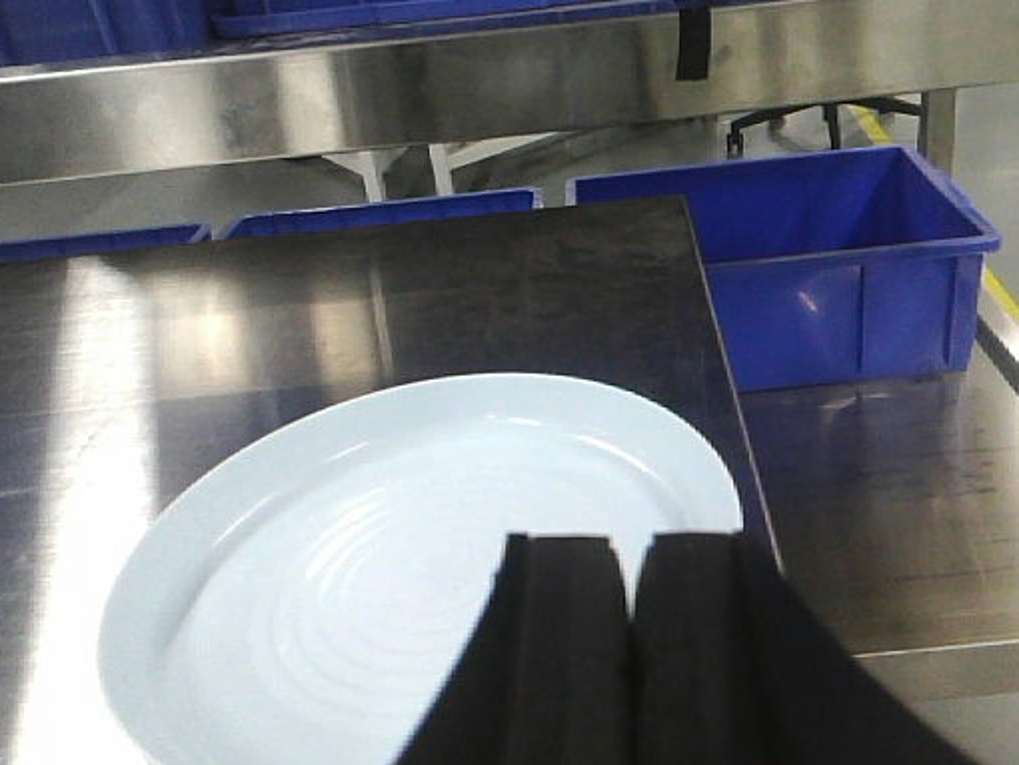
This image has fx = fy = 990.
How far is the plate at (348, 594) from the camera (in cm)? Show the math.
Physical size ≈ 17.5 cm
Endpoints: (143, 750), (619, 389)
Size in the image = sqrt((619 - 143)^2 + (750 - 389)^2) = 597 px
Depth = focal length * physical size / size in the image = 990 * 17.5 / 597 = 29.0 cm
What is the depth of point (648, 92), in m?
0.549
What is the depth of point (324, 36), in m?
0.605
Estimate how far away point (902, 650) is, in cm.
81.3
